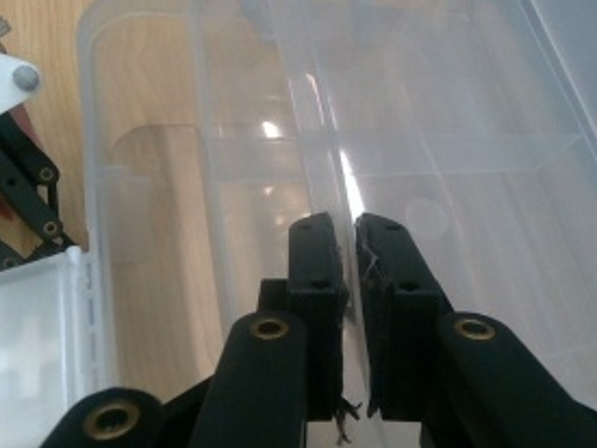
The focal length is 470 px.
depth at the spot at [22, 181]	20.5 centimeters
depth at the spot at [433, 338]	7.5 centimeters
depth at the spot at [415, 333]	7.8 centimeters
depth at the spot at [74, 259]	17.4 centimeters
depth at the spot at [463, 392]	6.3 centimeters
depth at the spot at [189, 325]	26.2 centimeters
